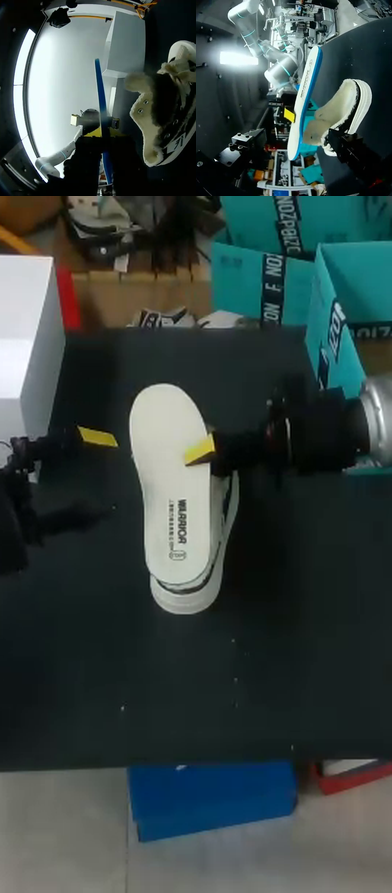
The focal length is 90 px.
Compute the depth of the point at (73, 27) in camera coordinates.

Close to 1.25 m.

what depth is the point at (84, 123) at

That's 0.27 m.

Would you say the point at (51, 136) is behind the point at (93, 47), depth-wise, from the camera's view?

yep

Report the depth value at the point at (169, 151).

It's 0.08 m away.

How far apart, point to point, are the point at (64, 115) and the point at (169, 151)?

About 1.66 m apart.

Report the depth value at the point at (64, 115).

Somewhere near 1.53 m.

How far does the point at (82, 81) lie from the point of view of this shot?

1.45 m or so.

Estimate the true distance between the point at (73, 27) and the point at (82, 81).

Looks like 1.18 m.

